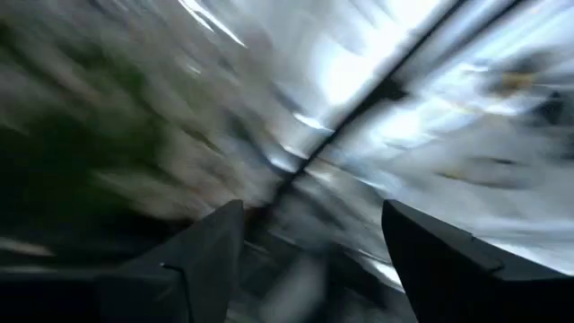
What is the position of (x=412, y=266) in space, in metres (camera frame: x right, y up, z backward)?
(0.037, -0.031, -0.086)

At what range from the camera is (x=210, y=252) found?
7.2 cm

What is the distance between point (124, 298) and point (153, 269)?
0.052 ft

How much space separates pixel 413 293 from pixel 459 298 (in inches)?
0.82

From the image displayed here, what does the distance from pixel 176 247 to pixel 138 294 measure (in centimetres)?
2.4

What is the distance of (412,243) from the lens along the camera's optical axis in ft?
0.280

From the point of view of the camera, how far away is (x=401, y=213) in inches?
3.64

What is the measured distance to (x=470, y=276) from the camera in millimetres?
62

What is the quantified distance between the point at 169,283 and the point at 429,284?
0.215 feet

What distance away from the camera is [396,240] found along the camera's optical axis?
95 mm

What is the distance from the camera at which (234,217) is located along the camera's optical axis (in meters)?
0.092

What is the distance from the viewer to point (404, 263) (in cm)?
9.0

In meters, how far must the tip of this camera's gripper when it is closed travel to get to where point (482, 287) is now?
0.059

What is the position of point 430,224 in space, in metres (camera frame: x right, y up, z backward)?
(0.040, -0.017, -0.082)

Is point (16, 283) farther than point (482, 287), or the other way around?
point (482, 287)

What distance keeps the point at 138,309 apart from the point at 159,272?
0.45 inches

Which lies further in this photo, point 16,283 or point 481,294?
point 481,294

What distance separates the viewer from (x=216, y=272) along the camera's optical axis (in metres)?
0.078

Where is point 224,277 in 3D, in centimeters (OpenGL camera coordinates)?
(-1.9, -3.3, -8.4)

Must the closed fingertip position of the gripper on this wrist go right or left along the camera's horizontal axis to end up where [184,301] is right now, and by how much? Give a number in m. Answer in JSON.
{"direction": "left", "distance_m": 0.032}

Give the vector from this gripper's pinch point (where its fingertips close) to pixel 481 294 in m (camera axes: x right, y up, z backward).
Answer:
(0.030, -0.008, 0.050)

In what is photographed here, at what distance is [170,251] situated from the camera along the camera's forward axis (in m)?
0.066

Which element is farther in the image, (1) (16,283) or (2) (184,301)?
(2) (184,301)
